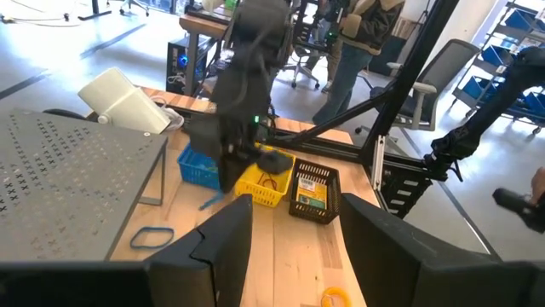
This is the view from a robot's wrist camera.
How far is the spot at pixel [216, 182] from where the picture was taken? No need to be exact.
about 58 cm
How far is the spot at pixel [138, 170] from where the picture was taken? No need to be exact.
about 37 cm
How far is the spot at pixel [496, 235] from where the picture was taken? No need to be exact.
about 217 cm
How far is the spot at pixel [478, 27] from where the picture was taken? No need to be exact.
about 359 cm
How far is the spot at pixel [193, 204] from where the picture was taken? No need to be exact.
about 55 cm
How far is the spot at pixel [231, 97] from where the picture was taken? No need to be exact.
about 31 cm
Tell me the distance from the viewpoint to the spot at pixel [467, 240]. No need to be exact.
about 203 cm
